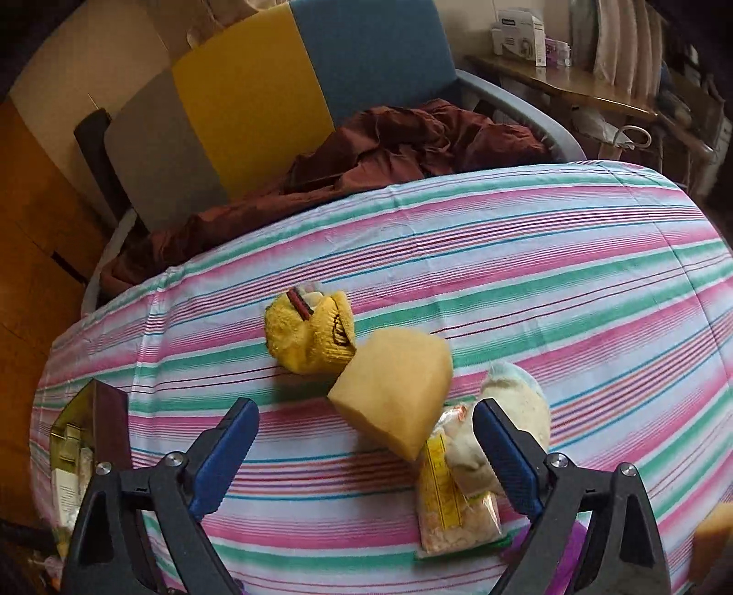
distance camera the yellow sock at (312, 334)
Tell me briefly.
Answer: Maybe 181mm.
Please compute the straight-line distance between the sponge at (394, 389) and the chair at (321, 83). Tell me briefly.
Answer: approx 748mm
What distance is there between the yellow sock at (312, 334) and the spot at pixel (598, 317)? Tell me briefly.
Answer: roughly 227mm
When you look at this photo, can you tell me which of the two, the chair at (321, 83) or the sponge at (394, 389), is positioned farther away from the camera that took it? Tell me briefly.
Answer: Farther: the chair
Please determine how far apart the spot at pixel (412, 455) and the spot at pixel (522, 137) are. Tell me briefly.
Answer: It's about 489mm.
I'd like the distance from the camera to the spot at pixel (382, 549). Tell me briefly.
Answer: Depth: 138mm.
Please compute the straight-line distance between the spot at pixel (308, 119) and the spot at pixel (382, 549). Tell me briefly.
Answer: roughly 828mm
